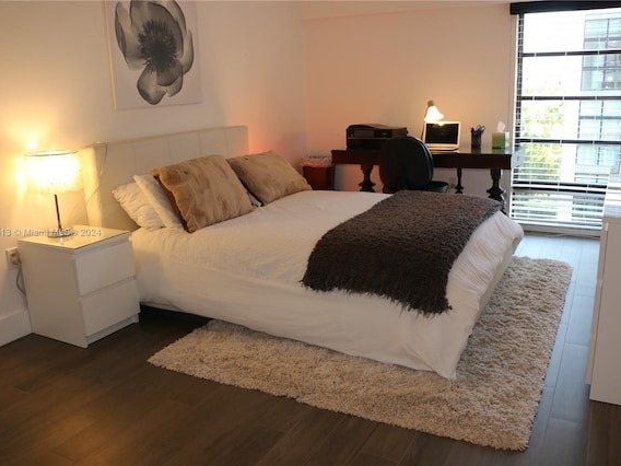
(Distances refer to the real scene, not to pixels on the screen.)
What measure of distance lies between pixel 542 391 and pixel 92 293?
7.48 feet

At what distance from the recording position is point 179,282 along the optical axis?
3.38 m

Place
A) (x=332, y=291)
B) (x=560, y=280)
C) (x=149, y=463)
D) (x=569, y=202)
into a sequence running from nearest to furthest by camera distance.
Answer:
(x=149, y=463)
(x=332, y=291)
(x=560, y=280)
(x=569, y=202)

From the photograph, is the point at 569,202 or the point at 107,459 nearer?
the point at 107,459

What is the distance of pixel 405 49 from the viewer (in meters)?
5.40

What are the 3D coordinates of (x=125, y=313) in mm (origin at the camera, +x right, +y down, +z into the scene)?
(-1052, 456, 3387)

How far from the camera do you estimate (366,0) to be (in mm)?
5406

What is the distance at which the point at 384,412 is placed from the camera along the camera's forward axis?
8.05 ft

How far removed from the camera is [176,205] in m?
3.50

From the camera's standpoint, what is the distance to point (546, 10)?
4750 millimetres

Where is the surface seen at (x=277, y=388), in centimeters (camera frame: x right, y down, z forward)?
(-15, 70, 268)

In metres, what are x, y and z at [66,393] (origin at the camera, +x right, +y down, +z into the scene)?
(-1.12, 0.74, 2.74)

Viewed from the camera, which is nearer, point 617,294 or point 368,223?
point 617,294

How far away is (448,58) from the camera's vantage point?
5238 millimetres

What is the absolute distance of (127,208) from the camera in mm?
3646

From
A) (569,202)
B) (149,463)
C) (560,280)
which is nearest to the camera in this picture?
(149,463)

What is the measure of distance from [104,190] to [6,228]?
1.94ft

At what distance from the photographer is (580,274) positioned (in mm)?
4047

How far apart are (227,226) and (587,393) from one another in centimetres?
203

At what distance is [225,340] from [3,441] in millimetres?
1138

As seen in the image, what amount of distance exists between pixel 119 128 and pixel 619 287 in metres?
3.01

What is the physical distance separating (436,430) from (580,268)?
2358 mm
